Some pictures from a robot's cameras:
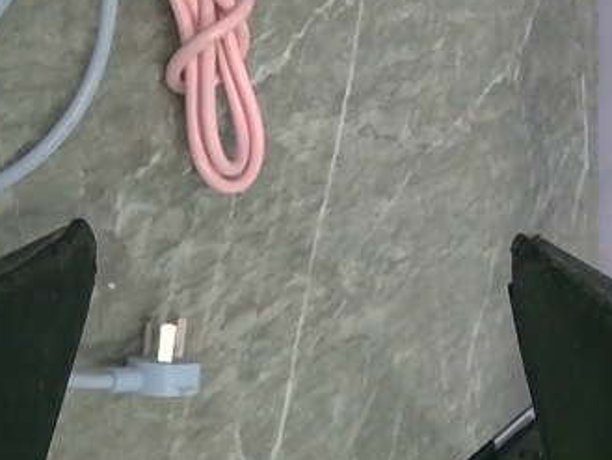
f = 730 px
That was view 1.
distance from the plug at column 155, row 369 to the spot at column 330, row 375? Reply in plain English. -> The distance from the plug at column 155, row 369 to the spot at column 330, row 375 is 16.8 centimetres.
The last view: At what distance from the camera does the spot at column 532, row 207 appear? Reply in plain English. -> The distance between the camera and the spot at column 532, row 207 comes out to 67.5 centimetres.
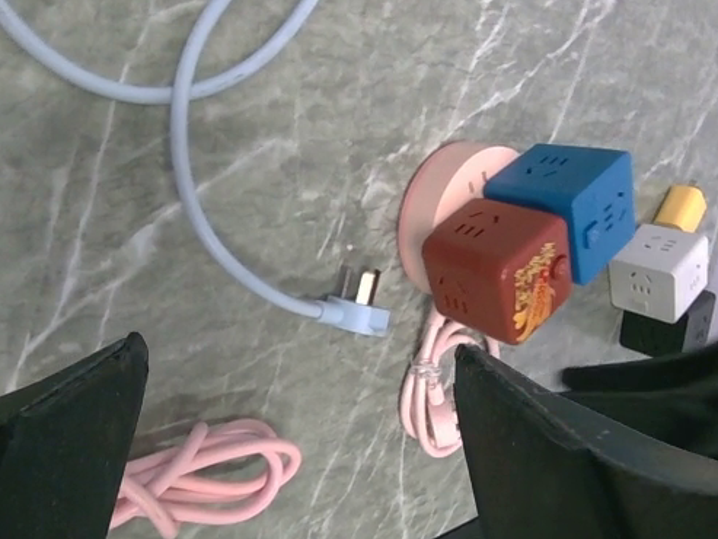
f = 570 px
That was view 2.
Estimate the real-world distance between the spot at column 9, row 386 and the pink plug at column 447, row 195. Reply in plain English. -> Taking depth into account, the spot at column 9, row 386 and the pink plug at column 447, row 195 are 23.8 centimetres apart.
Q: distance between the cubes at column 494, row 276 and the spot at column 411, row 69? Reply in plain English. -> From the cubes at column 494, row 276 to the spot at column 411, row 69 it is 12.8 centimetres.
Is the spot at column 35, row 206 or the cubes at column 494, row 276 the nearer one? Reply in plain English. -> Comparing the spot at column 35, row 206 and the cubes at column 494, row 276, the smaller distance from the camera belongs to the spot at column 35, row 206.
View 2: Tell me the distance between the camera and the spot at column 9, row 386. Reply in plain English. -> The camera depth at the spot at column 9, row 386 is 22.7 centimetres.
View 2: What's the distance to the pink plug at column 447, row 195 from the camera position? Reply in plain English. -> The image puts the pink plug at column 447, row 195 at a depth of 32.6 centimetres.
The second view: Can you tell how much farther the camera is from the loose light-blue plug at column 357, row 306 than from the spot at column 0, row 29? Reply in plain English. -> With the spot at column 0, row 29 set to zero depth, the loose light-blue plug at column 357, row 306 sits at 10.8 centimetres.
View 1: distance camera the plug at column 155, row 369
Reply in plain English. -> Relative to the camera, the plug at column 155, row 369 sits at a depth of 35.2 centimetres.
